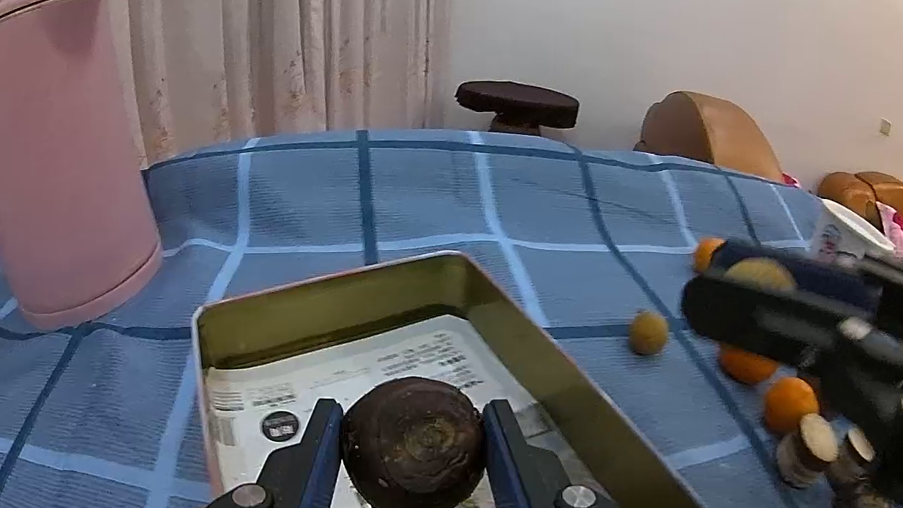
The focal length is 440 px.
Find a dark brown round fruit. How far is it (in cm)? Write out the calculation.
Position in the image: (414, 461)
Opposite edges: (357, 490), (472, 404)
Span in the image = sqrt((472 - 357)**2 + (490 - 404)**2) = 144 px
Actual span ~ 3.7 cm
Depth = focal length * actual span / span in the image = 440 * 3.7 / 144 = 11.3 cm
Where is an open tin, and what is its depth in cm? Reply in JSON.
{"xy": [556, 371], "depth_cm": 18.7}
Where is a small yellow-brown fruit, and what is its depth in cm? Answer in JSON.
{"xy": [647, 332], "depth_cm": 24.2}
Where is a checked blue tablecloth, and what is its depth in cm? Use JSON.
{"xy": [427, 206], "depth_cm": 36.2}
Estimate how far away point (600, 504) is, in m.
0.073
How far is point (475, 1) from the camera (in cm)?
211.2
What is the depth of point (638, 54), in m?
1.951
